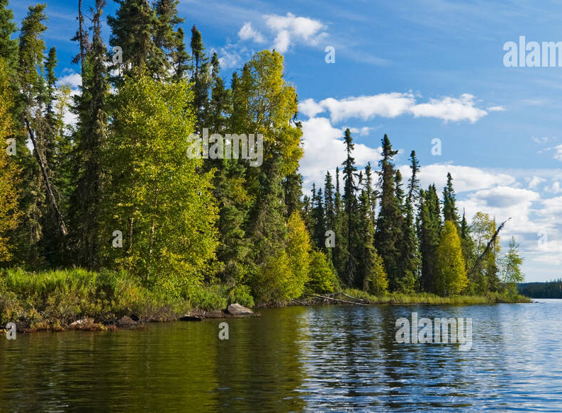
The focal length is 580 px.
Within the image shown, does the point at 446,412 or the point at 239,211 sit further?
the point at 239,211

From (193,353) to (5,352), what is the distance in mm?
6592

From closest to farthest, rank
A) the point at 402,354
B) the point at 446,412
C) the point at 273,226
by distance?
the point at 446,412 → the point at 402,354 → the point at 273,226

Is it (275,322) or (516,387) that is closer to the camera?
(516,387)

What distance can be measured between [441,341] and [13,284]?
72.4 feet

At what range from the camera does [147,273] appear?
1500 inches

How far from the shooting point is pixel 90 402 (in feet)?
38.8

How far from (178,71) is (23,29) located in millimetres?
14501

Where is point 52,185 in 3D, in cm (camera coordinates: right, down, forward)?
(-1937, -178, 4758)

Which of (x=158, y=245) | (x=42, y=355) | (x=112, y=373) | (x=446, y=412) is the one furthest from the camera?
(x=158, y=245)

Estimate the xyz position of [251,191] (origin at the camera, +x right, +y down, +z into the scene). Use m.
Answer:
(-3.08, -1.56, 60.13)

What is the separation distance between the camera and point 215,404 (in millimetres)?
11917

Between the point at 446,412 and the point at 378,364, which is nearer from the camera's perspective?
the point at 446,412

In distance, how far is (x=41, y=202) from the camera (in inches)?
1837

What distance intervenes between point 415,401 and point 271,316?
33930 mm

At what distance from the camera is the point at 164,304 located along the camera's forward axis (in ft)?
123

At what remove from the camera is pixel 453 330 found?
121ft

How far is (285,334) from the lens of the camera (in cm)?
2984

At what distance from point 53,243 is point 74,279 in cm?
1539

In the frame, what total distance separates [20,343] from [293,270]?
1752 inches

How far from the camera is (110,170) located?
40641mm

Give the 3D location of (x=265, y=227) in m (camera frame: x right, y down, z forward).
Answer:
(-1.67, 2.05, 59.18)

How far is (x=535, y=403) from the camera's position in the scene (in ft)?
44.4
